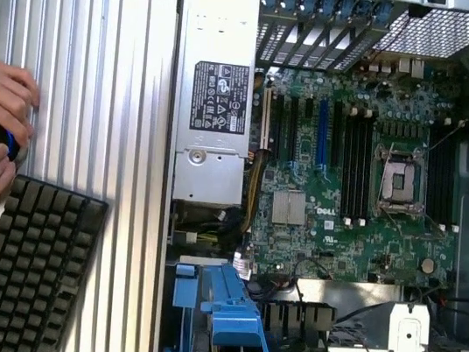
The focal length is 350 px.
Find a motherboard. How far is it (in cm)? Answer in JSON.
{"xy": [358, 205], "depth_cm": 47.1}
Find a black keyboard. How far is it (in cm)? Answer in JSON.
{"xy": [3, 351], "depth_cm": 42.6}
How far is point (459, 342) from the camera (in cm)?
46.4
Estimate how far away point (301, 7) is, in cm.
35.5
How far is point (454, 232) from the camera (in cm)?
48.2
